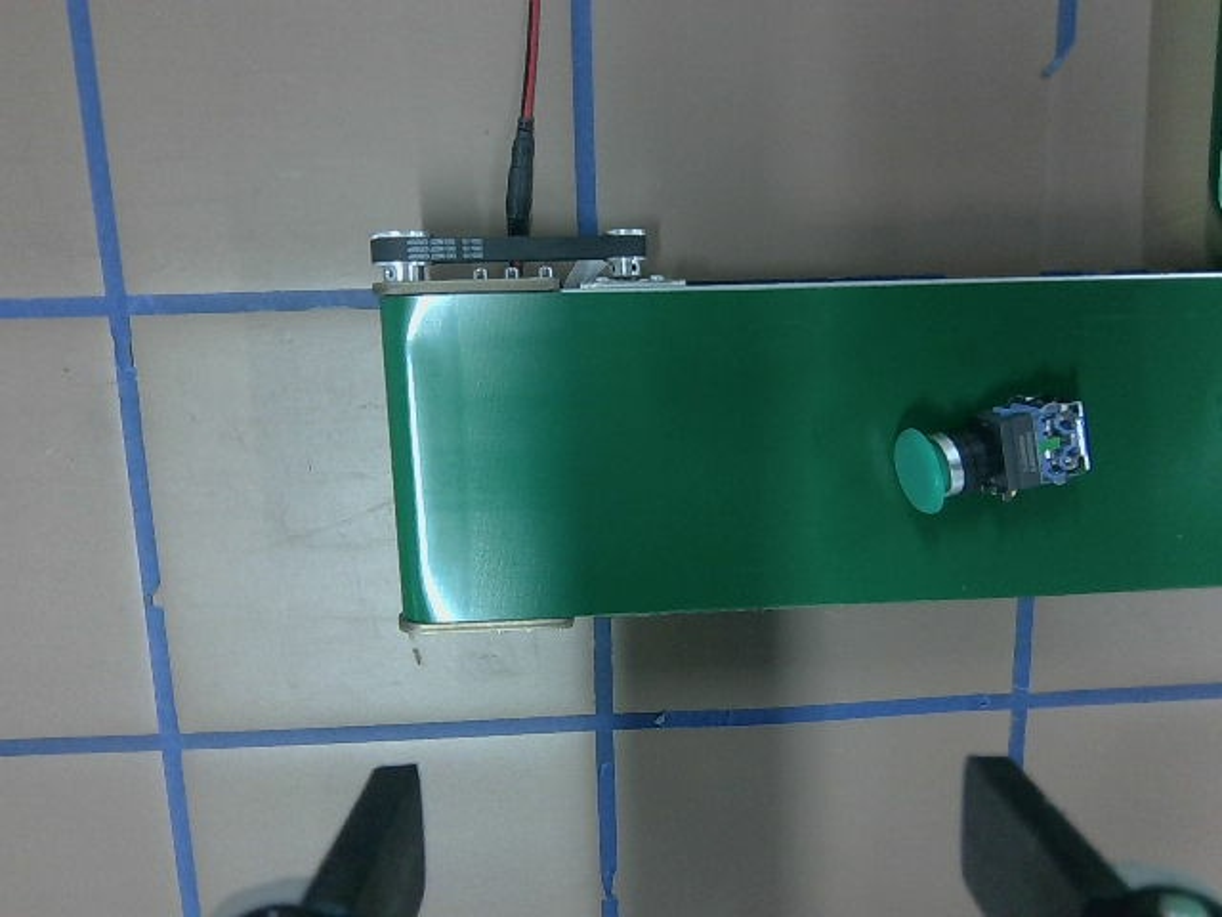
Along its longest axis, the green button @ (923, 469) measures 4 centimeters.
